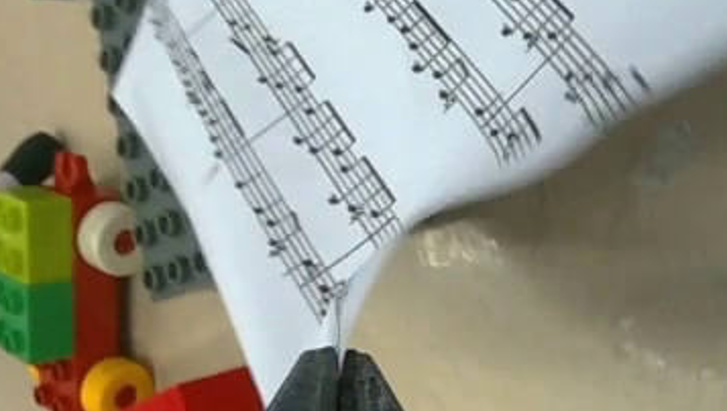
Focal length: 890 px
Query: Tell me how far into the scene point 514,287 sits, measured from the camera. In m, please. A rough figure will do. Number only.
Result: 0.23
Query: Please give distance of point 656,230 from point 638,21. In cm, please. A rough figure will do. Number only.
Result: 6
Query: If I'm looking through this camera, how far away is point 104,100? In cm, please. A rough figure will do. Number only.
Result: 36
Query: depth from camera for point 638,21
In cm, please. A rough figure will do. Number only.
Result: 17
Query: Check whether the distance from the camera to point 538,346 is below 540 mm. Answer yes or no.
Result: Yes
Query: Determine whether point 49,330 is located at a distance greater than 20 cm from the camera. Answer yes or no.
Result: Yes
